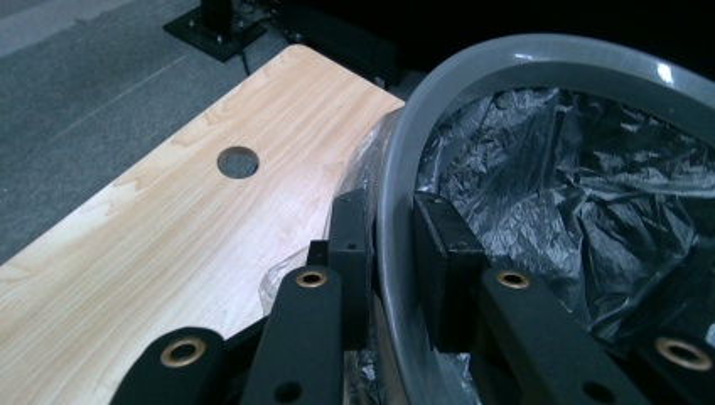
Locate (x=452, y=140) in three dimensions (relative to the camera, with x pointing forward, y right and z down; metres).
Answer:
(0.186, 0.048, -0.031)

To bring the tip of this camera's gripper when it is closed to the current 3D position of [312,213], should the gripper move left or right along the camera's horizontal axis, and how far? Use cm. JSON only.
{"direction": "left", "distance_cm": 6.2}

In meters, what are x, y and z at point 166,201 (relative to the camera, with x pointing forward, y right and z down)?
(0.394, -0.207, -0.001)

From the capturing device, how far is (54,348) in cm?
30.3

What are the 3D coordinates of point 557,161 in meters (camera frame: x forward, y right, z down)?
(0.219, 0.120, -0.025)

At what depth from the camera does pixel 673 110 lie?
0.196 m

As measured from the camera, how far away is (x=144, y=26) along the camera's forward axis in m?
1.451

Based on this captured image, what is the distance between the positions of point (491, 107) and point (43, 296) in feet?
1.294

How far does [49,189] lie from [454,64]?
1.255 m

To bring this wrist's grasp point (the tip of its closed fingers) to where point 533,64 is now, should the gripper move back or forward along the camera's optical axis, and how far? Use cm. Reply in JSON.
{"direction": "forward", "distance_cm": 6.8}

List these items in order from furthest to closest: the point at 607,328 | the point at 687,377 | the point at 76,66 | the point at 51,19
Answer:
the point at 51,19 → the point at 76,66 → the point at 607,328 → the point at 687,377

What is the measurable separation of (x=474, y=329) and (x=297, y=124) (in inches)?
17.82

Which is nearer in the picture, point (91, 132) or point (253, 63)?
point (91, 132)

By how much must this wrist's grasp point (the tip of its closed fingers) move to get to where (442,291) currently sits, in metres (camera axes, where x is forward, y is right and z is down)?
(-0.037, 0.008, 0.011)

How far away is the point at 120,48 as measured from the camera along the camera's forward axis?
1363 millimetres

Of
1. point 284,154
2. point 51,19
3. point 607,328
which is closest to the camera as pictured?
point 607,328

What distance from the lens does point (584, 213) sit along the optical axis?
0.223m

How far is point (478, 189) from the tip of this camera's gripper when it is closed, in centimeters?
10.6

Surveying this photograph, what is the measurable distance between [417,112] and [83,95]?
1471mm

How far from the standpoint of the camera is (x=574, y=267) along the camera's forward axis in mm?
217

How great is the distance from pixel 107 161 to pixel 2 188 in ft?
0.830

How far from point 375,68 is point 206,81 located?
638mm

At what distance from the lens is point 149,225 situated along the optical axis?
0.376 m

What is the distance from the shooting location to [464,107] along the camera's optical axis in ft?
0.597

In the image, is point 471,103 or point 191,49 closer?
point 471,103

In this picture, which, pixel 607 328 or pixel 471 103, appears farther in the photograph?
pixel 607 328

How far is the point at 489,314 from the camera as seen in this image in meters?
0.066
